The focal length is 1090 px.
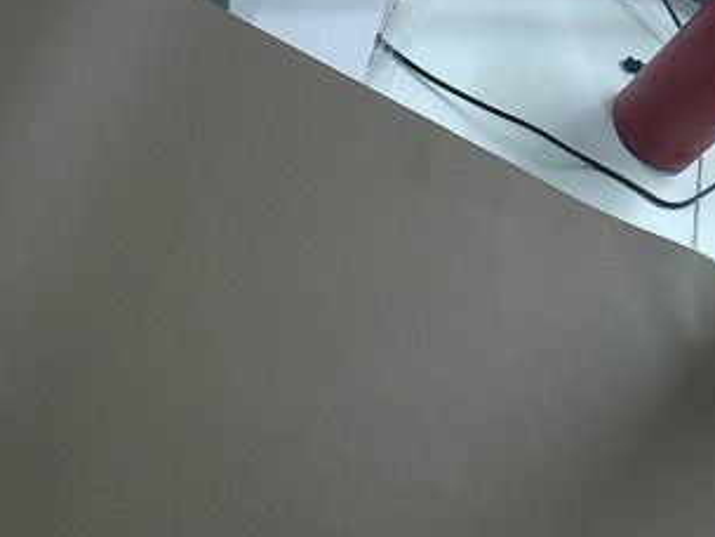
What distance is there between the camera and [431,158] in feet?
1.481

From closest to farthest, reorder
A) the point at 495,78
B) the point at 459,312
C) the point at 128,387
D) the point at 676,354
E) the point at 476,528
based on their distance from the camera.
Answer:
1. the point at 128,387
2. the point at 476,528
3. the point at 459,312
4. the point at 676,354
5. the point at 495,78

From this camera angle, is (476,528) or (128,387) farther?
(476,528)

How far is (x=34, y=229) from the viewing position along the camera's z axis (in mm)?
359

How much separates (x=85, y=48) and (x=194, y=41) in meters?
0.043

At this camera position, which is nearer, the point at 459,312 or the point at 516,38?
the point at 459,312

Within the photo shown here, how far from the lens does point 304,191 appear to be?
1.360ft

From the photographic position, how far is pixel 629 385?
1.424 ft

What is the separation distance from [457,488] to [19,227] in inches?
6.64

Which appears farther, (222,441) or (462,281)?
(462,281)

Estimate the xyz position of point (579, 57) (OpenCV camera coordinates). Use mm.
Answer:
(141, -132, 701)

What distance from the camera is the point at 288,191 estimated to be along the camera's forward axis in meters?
0.411

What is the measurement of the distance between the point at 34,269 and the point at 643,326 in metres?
0.245

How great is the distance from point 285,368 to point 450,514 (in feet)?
0.247

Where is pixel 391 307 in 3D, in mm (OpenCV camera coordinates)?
(13, 14, 404)

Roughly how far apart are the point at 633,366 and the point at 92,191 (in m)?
0.221

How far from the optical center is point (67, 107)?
0.389 m

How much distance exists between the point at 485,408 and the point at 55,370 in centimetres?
15.3

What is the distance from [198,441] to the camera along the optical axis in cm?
34.4

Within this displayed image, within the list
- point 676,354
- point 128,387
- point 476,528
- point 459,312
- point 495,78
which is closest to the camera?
point 128,387

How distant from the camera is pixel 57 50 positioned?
40.0cm

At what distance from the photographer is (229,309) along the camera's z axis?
37.4 cm

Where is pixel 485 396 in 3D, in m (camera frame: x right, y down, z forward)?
(0.047, 0.047, 0.401)
